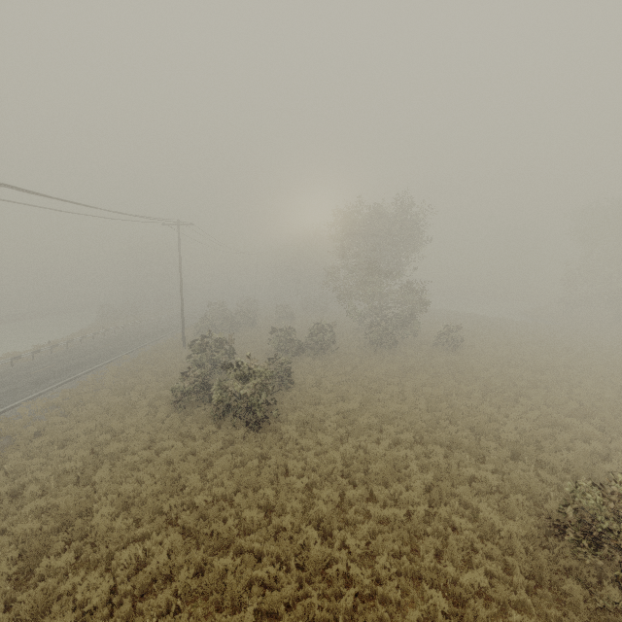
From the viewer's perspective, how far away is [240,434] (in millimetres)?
13477

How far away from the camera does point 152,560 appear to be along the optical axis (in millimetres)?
7934

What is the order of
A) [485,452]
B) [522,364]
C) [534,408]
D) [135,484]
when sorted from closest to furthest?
[135,484]
[485,452]
[534,408]
[522,364]

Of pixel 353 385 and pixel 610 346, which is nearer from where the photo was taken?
pixel 353 385

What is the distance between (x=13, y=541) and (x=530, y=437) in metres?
17.6

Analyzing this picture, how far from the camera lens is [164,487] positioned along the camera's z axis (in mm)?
10164

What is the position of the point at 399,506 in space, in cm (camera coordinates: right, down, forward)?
(266, 586, 930)

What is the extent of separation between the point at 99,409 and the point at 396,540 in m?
16.0

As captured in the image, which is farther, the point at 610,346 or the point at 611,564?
the point at 610,346

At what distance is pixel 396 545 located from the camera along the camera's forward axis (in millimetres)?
7992

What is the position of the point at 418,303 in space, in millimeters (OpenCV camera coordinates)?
(9868, -670, 28578)

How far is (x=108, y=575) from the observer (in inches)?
293

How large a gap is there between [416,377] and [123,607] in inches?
676

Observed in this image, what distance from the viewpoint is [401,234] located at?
27.7 meters

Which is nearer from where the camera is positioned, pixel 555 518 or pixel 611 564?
pixel 611 564

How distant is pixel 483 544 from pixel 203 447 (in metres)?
10.1

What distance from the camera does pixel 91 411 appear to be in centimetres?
1612

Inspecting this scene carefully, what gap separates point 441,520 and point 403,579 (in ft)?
7.69

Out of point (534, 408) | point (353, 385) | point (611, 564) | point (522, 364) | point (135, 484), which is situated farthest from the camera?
point (522, 364)
